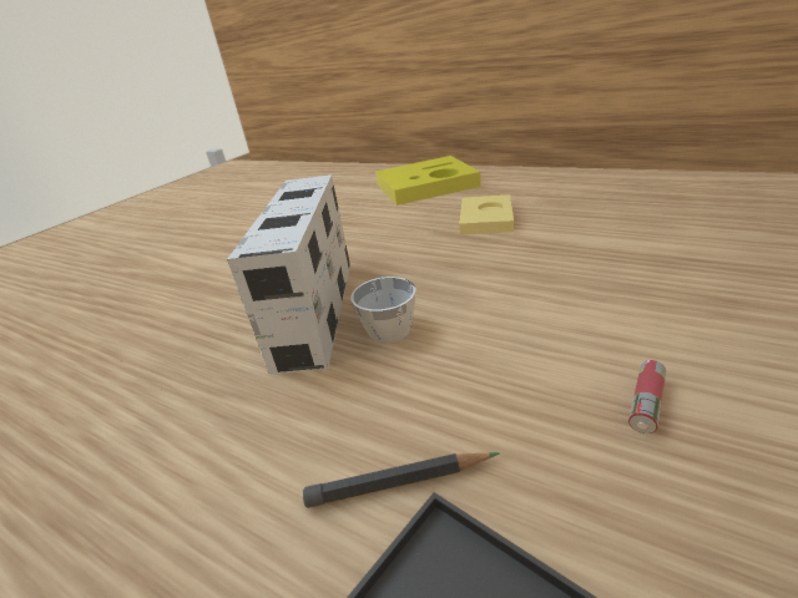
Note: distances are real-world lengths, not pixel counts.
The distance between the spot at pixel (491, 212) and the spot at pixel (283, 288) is 11.8in.
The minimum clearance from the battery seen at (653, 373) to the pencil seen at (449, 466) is 3.0in.
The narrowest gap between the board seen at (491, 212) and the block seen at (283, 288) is 5.1in.
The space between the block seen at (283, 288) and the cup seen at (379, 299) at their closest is 0.8in.
